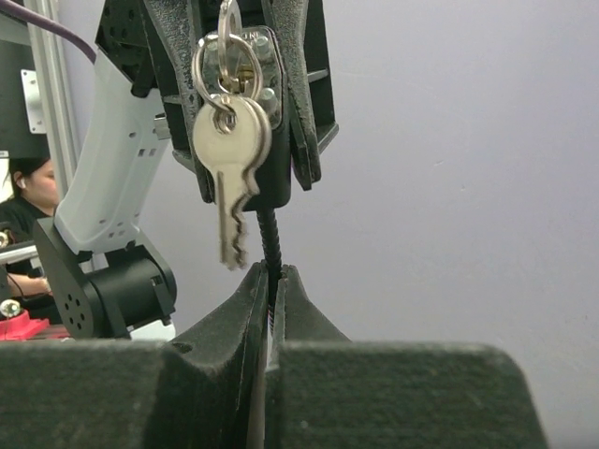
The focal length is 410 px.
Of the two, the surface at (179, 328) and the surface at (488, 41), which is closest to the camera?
the surface at (488, 41)
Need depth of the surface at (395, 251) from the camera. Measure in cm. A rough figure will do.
63 centimetres
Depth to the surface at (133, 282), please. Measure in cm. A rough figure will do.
38 centimetres
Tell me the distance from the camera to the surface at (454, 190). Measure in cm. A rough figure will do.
61 centimetres
